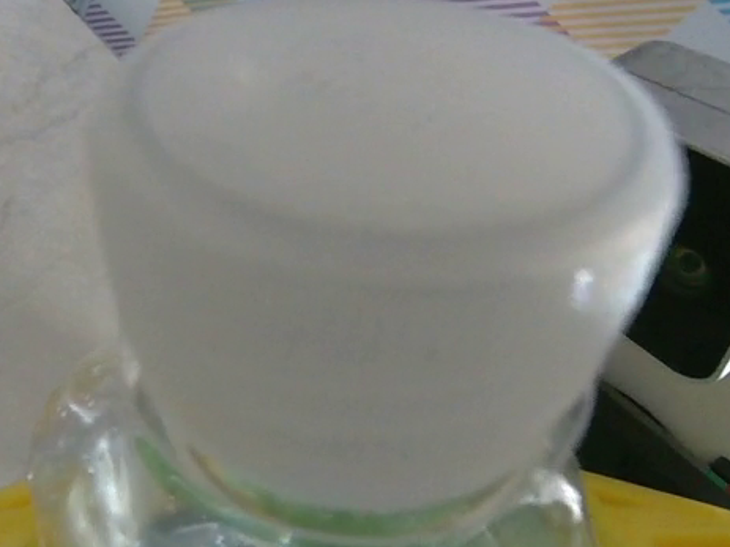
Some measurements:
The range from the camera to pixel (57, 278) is 499 millimeters.
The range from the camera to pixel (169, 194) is 63 millimeters.
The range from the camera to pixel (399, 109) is 71 millimeters.
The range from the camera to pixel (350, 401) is 66 millimeters.
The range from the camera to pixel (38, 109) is 587 millimeters.
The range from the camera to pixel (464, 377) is 67 millimeters.
